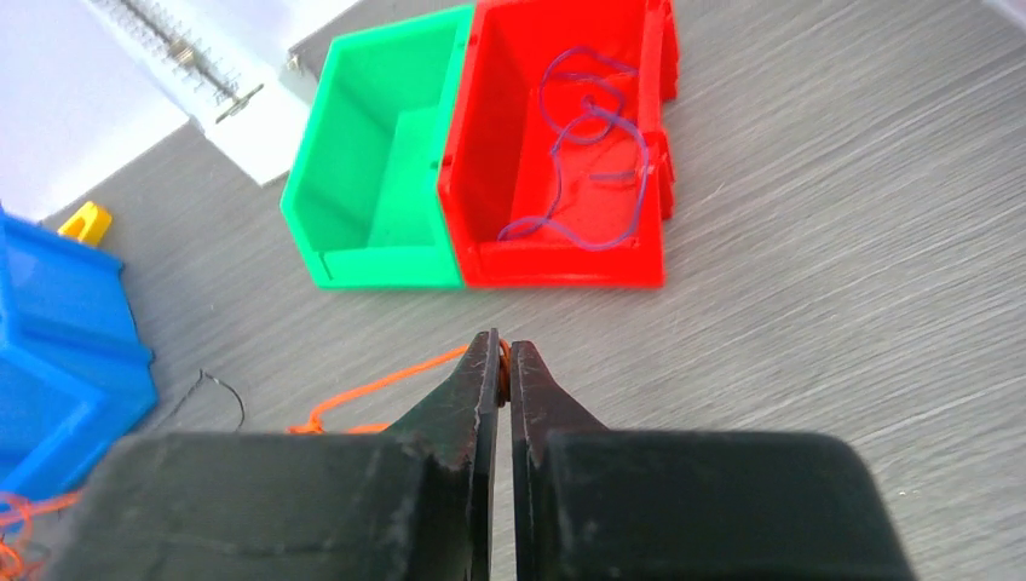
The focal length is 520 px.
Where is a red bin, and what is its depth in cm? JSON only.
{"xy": [496, 176], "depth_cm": 34.2}
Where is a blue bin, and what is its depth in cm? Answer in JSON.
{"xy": [76, 381], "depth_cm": 37.5}
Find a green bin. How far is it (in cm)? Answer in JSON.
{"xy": [361, 208], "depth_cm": 40.0}
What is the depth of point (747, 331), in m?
0.279
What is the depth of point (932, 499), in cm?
22.5
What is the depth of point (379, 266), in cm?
34.4
